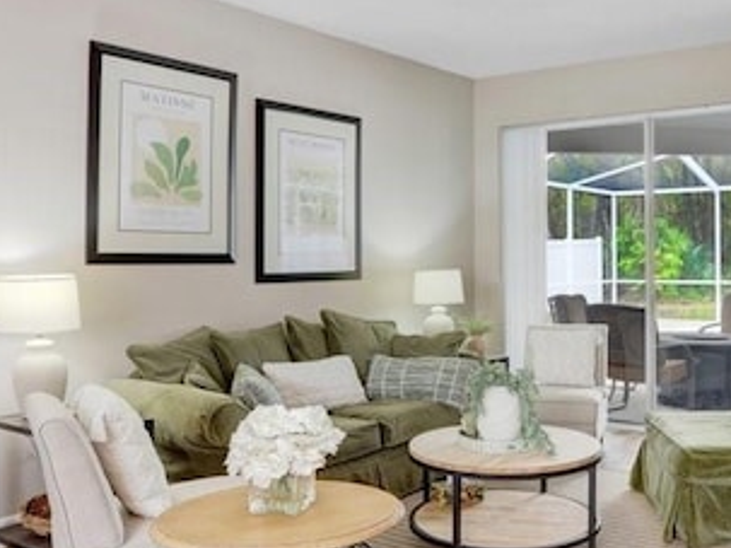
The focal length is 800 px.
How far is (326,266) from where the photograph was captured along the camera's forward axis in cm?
548

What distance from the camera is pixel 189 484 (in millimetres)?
3223

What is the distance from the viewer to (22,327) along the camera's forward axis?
12.0 ft

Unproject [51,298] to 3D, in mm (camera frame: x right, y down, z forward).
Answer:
(-1327, 101, 3717)

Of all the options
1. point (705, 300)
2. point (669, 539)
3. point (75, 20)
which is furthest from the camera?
point (705, 300)

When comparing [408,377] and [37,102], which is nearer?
[37,102]

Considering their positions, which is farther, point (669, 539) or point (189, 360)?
point (189, 360)

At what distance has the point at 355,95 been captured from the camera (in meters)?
5.67

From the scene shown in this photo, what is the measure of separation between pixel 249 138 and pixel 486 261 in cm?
244

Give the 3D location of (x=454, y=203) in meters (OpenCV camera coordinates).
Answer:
(0.75, -0.57, 6.49)

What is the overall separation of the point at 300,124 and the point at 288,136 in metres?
0.14

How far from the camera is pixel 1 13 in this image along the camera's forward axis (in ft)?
13.0

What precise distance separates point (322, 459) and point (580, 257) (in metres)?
4.35

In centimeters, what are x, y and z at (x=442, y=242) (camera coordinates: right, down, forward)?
(63, -25, 637)

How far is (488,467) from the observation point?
340 centimetres

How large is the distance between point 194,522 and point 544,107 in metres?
4.72

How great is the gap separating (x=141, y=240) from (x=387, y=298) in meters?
1.99

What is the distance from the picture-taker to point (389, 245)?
5934 mm

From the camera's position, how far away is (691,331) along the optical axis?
573 cm

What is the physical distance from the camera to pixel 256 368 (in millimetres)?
4606

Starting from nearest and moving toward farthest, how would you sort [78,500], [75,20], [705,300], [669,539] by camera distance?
[78,500], [669,539], [75,20], [705,300]

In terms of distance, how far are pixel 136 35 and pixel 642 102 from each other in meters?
3.47
